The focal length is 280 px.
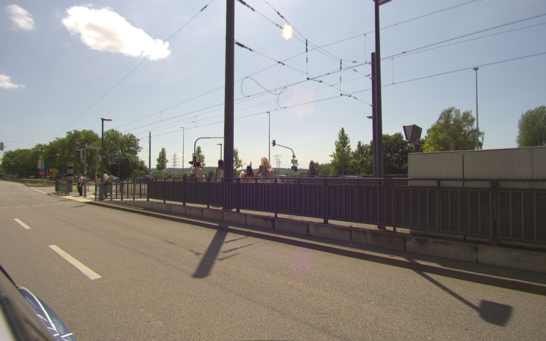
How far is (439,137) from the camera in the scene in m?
32.4

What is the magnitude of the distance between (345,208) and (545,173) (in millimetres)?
2994

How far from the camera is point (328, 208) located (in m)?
5.91

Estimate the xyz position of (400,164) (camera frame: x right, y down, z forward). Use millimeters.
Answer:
(28097, -1129, 60434)

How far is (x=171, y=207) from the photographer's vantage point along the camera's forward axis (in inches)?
396

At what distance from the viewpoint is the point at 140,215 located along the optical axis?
1069 cm

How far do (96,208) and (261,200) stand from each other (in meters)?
10.5

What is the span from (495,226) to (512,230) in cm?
19

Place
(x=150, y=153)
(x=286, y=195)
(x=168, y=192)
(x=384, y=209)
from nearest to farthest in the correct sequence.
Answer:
(x=384, y=209) → (x=286, y=195) → (x=168, y=192) → (x=150, y=153)

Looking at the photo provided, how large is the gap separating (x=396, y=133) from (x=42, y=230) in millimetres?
64511

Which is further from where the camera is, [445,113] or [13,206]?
[445,113]

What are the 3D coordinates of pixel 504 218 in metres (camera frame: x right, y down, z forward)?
(3.35, 0.67, 4.03)

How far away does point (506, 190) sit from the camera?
4079 millimetres

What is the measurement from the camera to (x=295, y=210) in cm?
655

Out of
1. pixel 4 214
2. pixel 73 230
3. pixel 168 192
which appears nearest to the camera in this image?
pixel 73 230

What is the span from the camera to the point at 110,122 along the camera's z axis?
16.8m

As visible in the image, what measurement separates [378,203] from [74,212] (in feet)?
40.6

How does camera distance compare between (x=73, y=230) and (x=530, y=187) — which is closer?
(x=530, y=187)

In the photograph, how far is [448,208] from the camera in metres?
4.54

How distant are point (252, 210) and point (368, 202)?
3183mm

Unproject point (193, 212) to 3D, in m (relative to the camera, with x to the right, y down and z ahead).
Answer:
(-2.42, 1.33, 9.11)

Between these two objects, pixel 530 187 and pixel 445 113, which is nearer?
pixel 530 187

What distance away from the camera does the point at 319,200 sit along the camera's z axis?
616cm
